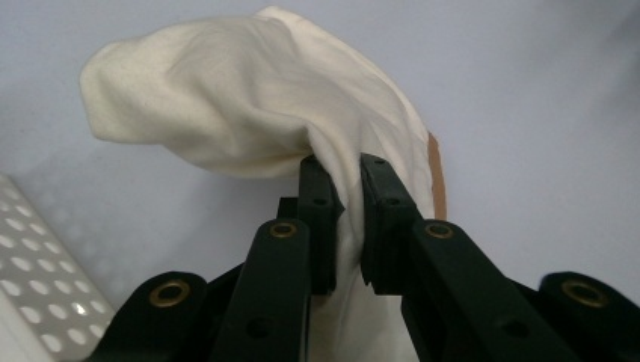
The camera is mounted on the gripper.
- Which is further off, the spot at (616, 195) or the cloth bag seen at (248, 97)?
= spot at (616, 195)
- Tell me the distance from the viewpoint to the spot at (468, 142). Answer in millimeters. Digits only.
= 206
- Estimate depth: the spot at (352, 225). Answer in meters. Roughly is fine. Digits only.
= 0.09
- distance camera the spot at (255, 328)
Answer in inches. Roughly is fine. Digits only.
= 2
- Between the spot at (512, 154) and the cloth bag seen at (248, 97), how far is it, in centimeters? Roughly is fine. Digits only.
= 18
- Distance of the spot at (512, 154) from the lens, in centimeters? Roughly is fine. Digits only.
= 21
